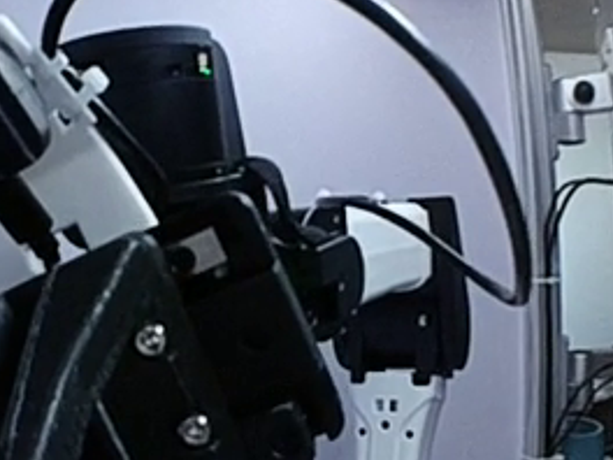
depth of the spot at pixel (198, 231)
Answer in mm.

Estimated at 182 millimetres.

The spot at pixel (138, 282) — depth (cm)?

About 15.7 centimetres from the camera.

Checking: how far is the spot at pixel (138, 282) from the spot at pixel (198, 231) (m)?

Around 0.029 metres, point to point.

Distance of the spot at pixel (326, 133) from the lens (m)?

Roughly 0.750 metres from the viewpoint.

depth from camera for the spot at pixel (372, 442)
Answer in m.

Roughly 0.523 metres.

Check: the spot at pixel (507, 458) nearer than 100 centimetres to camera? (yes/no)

Yes.

